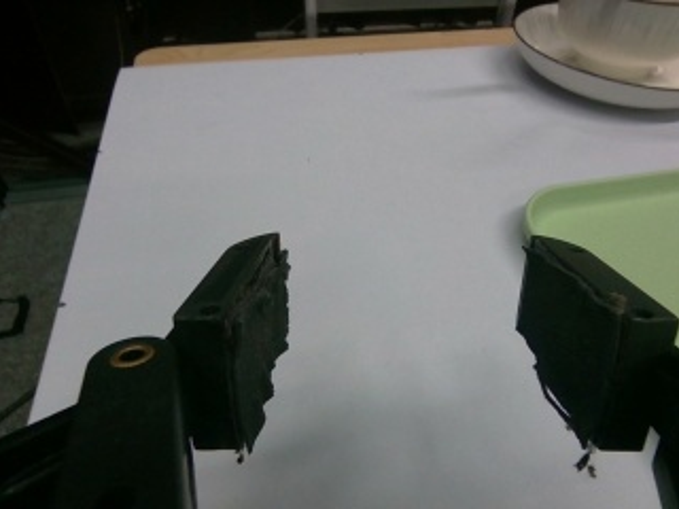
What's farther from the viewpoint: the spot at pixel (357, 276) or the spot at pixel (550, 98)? spot at pixel (550, 98)
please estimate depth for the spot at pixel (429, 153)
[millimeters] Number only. 293
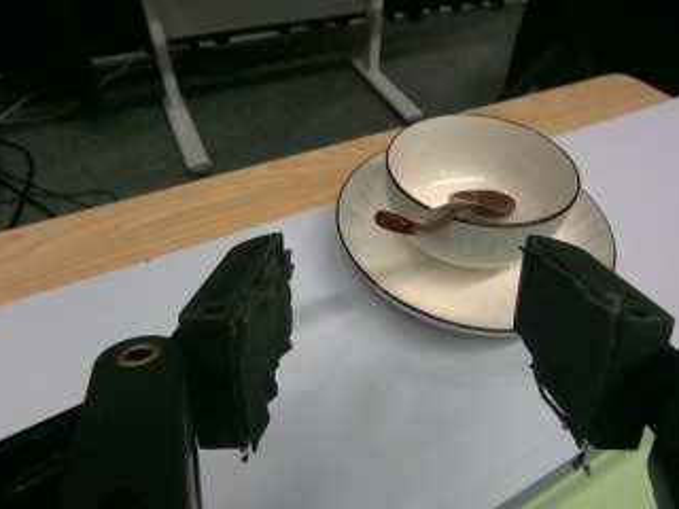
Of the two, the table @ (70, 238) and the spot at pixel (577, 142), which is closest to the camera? table @ (70, 238)
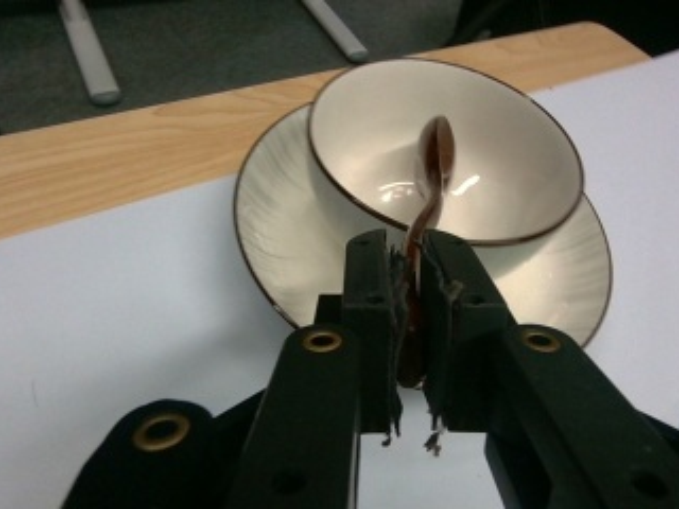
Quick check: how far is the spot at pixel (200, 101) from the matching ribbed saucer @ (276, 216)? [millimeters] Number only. 150
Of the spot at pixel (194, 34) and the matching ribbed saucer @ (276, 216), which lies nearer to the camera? matching ribbed saucer @ (276, 216)
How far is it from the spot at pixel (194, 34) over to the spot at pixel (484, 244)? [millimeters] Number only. 1567
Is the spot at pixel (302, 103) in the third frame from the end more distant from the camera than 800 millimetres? No.
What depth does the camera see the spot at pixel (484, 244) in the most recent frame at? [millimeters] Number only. 152
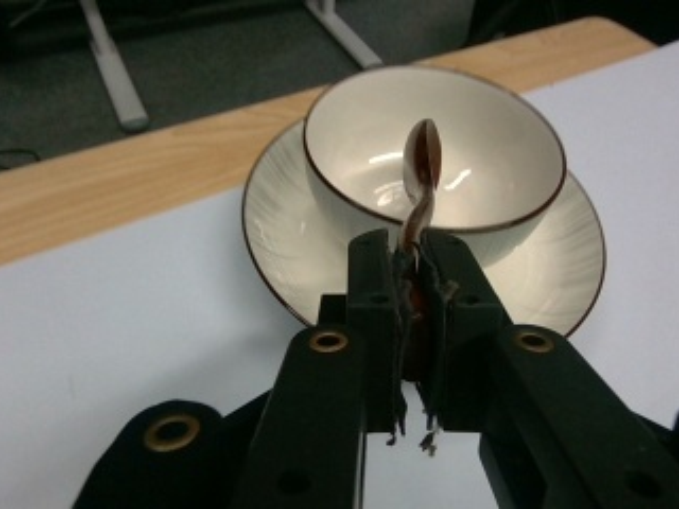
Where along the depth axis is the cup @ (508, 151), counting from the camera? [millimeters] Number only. 223
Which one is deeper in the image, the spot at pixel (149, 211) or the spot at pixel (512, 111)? spot at pixel (149, 211)
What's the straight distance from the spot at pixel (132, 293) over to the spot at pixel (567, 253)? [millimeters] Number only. 216
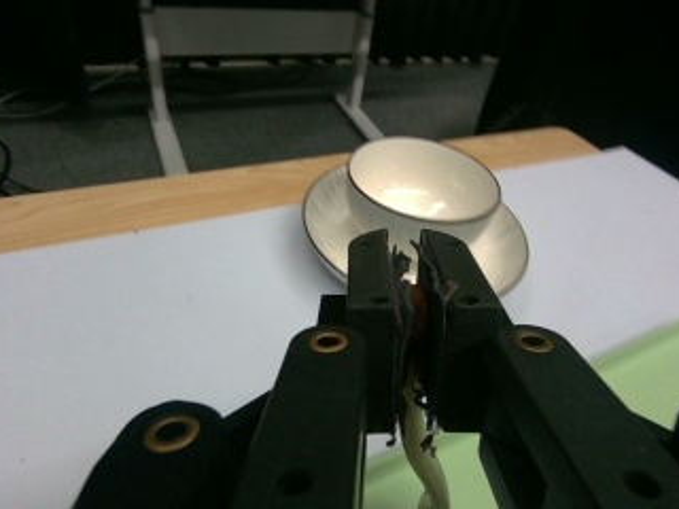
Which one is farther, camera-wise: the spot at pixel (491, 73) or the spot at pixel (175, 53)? spot at pixel (491, 73)
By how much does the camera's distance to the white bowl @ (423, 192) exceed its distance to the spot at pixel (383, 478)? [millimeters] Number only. 144
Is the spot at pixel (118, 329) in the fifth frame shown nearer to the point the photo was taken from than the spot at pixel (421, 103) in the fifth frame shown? Yes.
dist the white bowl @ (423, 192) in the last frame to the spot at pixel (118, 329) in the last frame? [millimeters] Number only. 247
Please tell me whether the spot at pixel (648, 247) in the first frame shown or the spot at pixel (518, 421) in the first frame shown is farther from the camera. spot at pixel (648, 247) in the first frame shown
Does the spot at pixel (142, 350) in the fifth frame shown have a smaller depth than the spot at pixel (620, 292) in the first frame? No.
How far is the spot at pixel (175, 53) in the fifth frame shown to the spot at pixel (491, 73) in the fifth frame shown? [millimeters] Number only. 1807
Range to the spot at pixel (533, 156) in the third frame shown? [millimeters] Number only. 206
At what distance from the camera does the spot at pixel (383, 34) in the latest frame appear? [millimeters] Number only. 2375
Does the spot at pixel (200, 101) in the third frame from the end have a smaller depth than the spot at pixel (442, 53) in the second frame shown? Yes.
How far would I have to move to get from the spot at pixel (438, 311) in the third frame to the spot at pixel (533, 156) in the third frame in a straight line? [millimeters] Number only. 150
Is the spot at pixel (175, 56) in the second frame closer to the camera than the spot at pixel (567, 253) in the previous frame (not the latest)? No.
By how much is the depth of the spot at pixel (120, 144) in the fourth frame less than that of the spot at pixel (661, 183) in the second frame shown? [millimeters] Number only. 61
